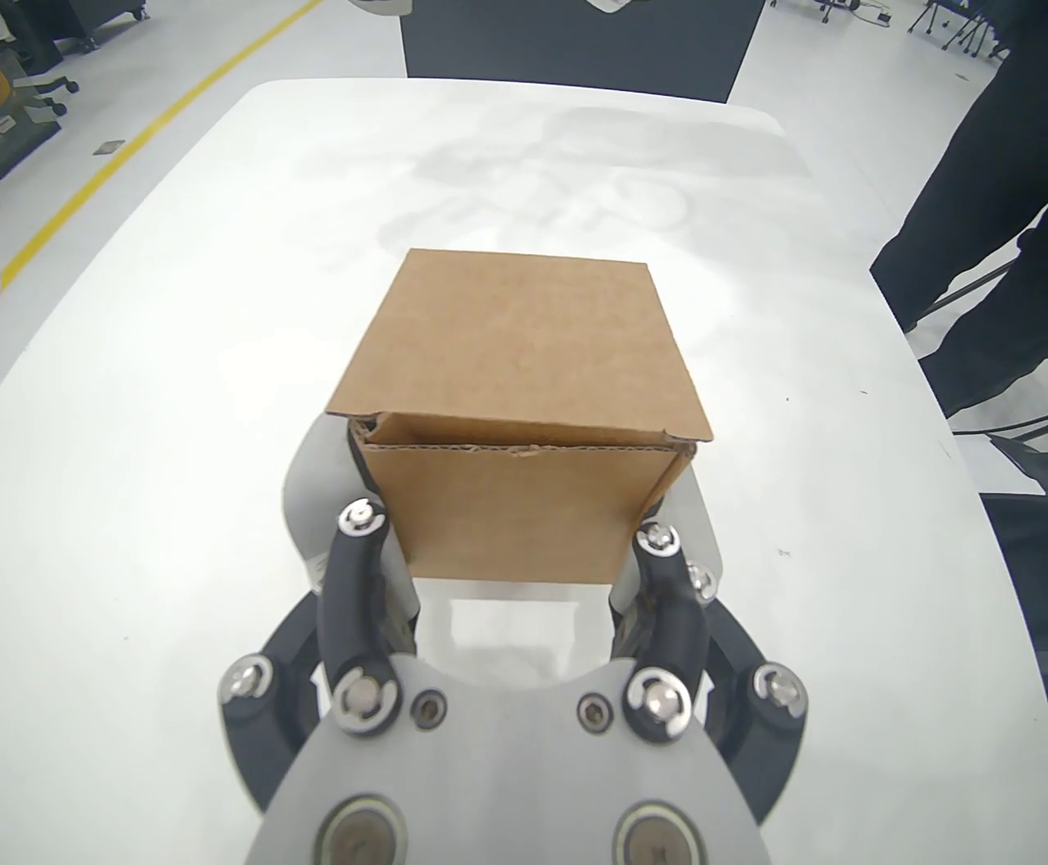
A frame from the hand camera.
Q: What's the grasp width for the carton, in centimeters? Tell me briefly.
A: Something like 8.6 cm.
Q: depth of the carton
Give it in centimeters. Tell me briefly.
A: The camera is 9.9 cm from the carton.
